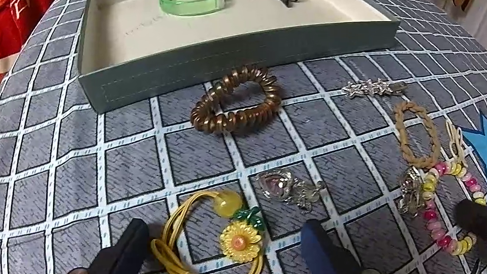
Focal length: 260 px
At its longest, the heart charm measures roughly 0.034 m.
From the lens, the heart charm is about 0.130 m away.
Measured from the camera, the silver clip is 0.179 m away.
